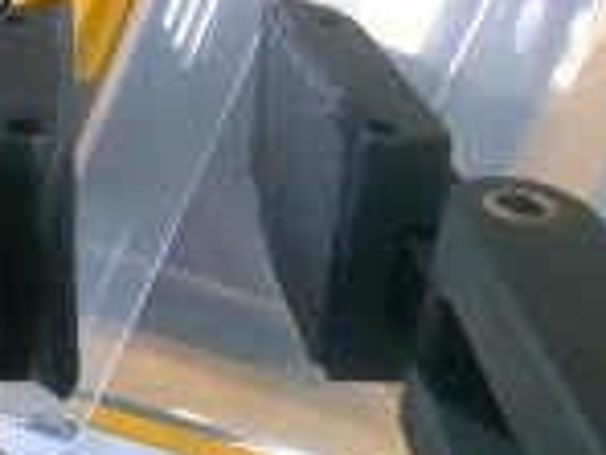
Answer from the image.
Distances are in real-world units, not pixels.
Distance (the spot at pixel x=411, y=293, the spot at pixel x=313, y=157): 1.7 centimetres.
camera range to the spot at pixel x=526, y=293: 7.4 centimetres.
the spot at pixel x=313, y=157 depth: 9.6 centimetres.
distance camera to the spot at pixel x=75, y=6: 13.1 centimetres.
